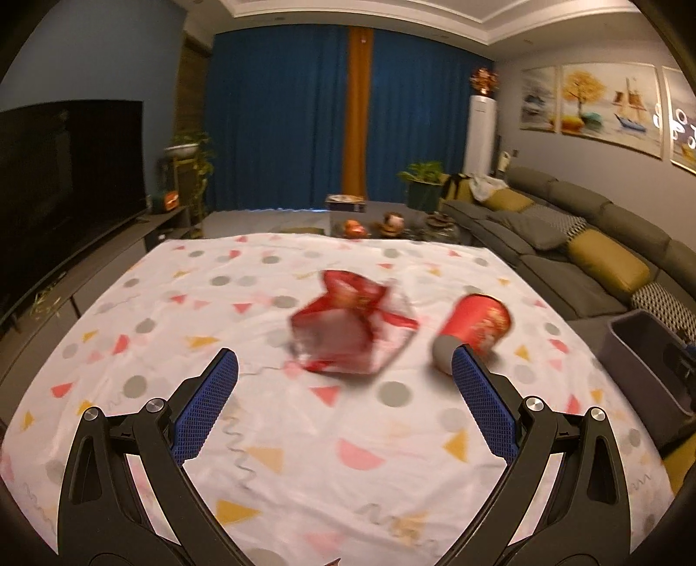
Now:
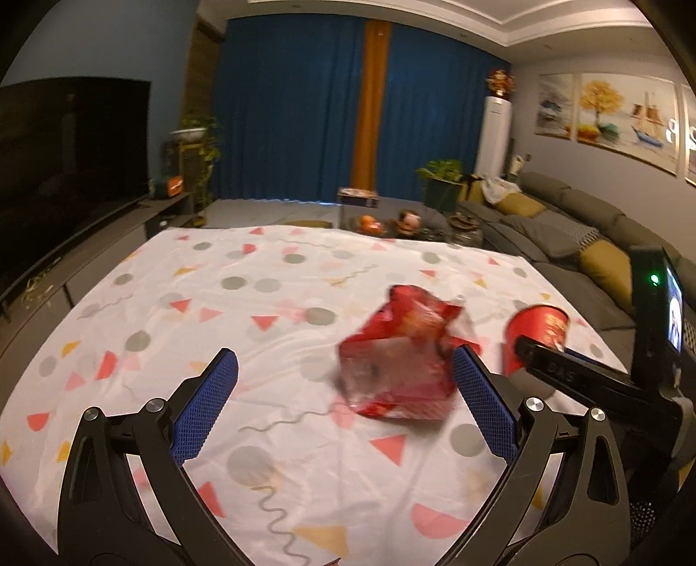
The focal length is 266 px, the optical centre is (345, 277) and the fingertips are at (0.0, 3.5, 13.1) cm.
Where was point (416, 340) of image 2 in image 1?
[349, 312]
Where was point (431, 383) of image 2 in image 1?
[361, 346]
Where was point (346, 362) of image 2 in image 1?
[296, 330]
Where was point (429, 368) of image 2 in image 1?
[360, 334]
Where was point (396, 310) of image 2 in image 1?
[329, 288]
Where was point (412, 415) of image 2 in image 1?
[344, 370]
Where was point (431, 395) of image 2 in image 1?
[361, 355]
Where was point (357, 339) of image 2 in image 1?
[303, 312]
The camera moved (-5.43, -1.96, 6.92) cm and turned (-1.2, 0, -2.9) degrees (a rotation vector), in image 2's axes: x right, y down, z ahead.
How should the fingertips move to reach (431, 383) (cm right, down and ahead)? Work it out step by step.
Match in image 1: (361, 346)
Lens distortion: too large to triangulate
Depth by eye ≈ 16.3 cm
Right of the camera ≈ 5.9 cm
Down from the camera ≈ 7.2 cm
From the fingertips = (right, down, depth) - fingertips = (5.9, 7.2, 16.3) - (0.0, 3.5, 13.1) = (5.9, 3.7, 3.2) cm
Would closing now pinch that exact spot? no
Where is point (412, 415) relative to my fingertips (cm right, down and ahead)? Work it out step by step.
Match in image 1: (344, 370)
Lens distortion: too large to triangulate
Depth by eye ≈ 17.0 cm
Right of the camera ≈ 4.9 cm
Down from the camera ≈ 10.0 cm
From the fingertips = (right, down, depth) - fingertips = (4.9, 10.0, 17.0) - (0.0, 3.5, 13.1) = (4.9, 6.5, 3.9) cm
Would closing now pinch that exact spot? no
